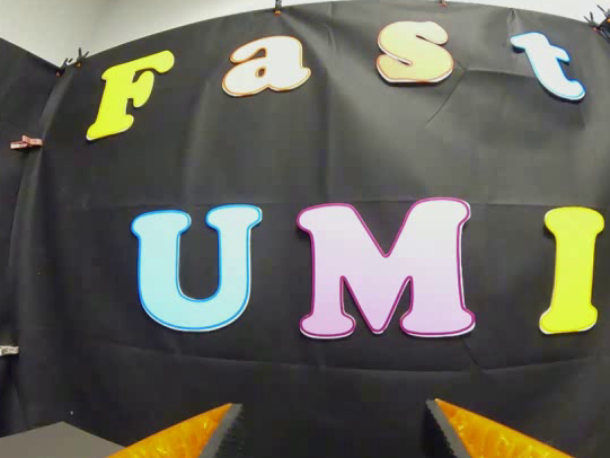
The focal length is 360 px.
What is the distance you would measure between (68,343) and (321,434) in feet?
2.514

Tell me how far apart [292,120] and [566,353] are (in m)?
0.909

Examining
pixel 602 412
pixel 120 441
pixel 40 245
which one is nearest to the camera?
pixel 602 412

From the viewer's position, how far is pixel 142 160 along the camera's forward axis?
0.906 metres

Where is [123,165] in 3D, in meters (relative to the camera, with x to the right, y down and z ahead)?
(-0.511, -0.211, 0.915)

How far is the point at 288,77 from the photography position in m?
0.894

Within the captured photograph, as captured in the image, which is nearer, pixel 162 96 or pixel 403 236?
pixel 403 236

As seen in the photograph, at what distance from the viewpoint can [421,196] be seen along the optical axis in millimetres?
762

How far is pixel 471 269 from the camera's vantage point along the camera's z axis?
0.702 metres

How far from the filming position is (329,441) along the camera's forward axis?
0.672m

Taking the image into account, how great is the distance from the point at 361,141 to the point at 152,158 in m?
0.546

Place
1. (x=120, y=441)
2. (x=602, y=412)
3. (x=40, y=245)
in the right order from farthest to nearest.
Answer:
(x=40, y=245) → (x=120, y=441) → (x=602, y=412)

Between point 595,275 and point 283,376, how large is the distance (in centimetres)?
77.2

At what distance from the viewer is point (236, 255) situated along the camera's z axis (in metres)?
0.807

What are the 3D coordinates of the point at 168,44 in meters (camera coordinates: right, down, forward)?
(-0.472, -0.719, 1.009)

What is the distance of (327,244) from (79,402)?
90.9cm

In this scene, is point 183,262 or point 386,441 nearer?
point 386,441

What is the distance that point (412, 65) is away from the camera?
839 millimetres

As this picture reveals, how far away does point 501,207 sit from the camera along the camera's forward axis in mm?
721

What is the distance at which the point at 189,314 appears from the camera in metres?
0.794

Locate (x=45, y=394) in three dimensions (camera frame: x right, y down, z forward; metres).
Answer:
(-0.841, 0.563, 0.796)

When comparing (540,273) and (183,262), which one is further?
(183,262)

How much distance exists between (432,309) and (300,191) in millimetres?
413
